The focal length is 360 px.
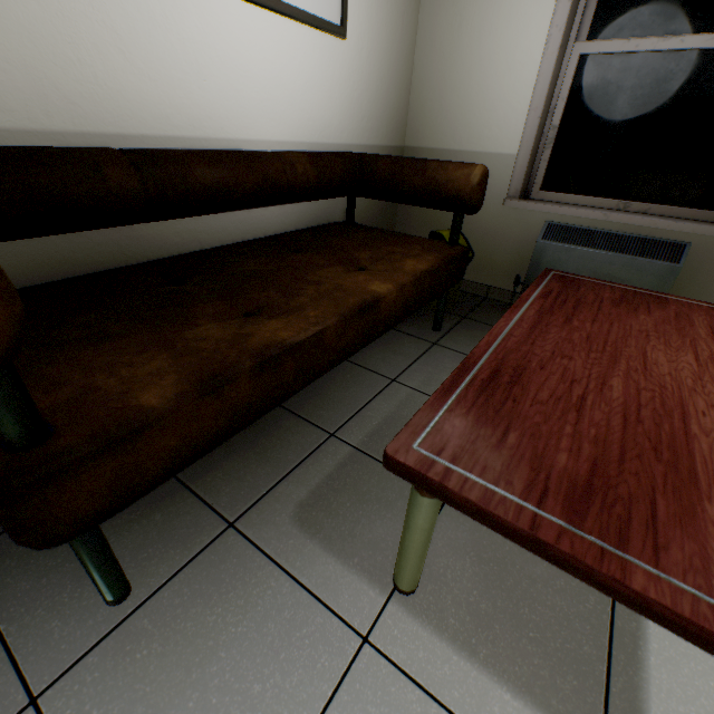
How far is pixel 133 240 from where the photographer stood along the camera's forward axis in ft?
4.69

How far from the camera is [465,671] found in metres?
0.83

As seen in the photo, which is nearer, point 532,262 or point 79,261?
point 79,261

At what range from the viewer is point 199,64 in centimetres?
141

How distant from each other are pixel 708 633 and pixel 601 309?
3.86 feet

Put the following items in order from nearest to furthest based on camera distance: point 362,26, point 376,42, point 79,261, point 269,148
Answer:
point 79,261 < point 269,148 < point 362,26 < point 376,42

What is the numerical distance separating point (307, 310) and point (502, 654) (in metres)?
1.05

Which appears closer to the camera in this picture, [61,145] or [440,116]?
[61,145]

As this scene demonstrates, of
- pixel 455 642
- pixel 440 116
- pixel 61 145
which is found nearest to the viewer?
pixel 455 642

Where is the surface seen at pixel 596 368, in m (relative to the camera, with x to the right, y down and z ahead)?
(0.67, 0.03, 1.00)

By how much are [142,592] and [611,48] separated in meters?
3.28

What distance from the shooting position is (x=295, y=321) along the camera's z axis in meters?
1.09

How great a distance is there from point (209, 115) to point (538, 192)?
7.01 feet

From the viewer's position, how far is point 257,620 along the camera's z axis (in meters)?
0.89

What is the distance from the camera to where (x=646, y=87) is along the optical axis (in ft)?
6.62

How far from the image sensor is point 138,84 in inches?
50.0

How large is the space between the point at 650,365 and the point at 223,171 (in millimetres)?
1655

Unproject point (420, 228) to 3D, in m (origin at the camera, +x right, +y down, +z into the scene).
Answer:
(0.53, -1.08, 2.98)

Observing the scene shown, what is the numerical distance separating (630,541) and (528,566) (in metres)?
0.59

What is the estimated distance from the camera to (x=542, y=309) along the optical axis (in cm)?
135

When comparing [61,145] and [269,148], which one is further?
[269,148]

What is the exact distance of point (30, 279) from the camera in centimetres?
121

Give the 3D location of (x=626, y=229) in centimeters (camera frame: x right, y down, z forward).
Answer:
(167, -79, 222)
